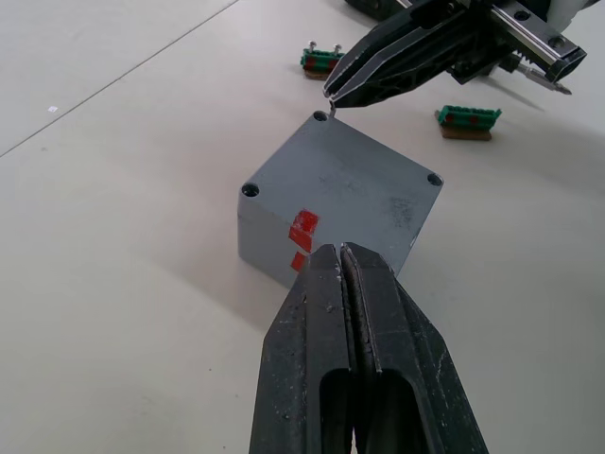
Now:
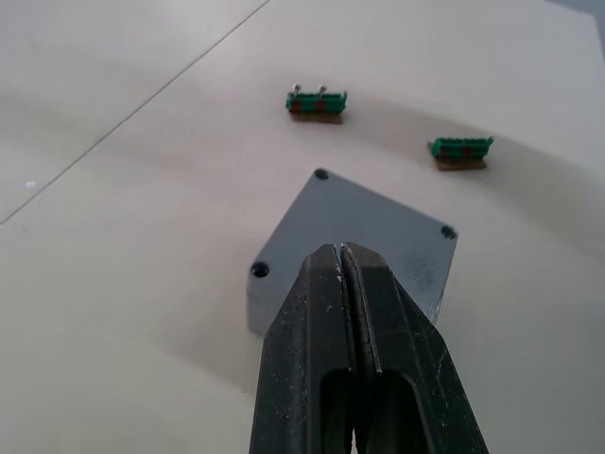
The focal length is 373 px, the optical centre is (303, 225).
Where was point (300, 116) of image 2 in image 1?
[313, 73]
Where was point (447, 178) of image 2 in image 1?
[450, 144]
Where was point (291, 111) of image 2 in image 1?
[305, 67]
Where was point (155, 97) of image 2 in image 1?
[175, 43]
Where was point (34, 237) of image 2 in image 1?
[51, 156]
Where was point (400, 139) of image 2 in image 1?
[408, 104]
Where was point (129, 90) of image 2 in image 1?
[151, 34]
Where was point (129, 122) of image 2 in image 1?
[148, 63]
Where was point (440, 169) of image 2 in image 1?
[444, 136]
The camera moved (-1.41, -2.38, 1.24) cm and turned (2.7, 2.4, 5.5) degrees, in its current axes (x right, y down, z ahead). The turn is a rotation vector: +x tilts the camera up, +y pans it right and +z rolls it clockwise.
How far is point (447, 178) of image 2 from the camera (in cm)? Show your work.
Match in image 1: (450, 144)
Lens distortion: small
With the camera's turn undone = (450, 144) rotated by (-2.7, -2.4, -5.5) degrees = (424, 151)
Parallax in y = 151 - 178 = -27 px
Pixels from centre = 151 - 225 = -74 px
Depth = (focal length × move down - pixels from centre × move ahead) / parallax = (373 × (-2.38) - (-74) × 1.24) / (-27) = (-887.74 - (-91.76)) / (-27) = -795.98 / (-27) = 29.5 cm
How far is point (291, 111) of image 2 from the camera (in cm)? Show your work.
Match in image 1: (305, 67)
Lens distortion: small
With the camera's turn undone = (305, 67) rotated by (-2.7, -2.4, -5.5) degrees = (275, 88)
Parallax in y = 88 - 111 = -23 px
Pixels from centre = 88 - 225 = -137 px
Depth = (focal length × move down - pixels from centre × move ahead) / parallax = (373 × (-2.38) - (-137) × 1.24) / (-23) = (-887.74 - (-169.88)) / (-23) = -717.86 / (-23) = 31.2 cm
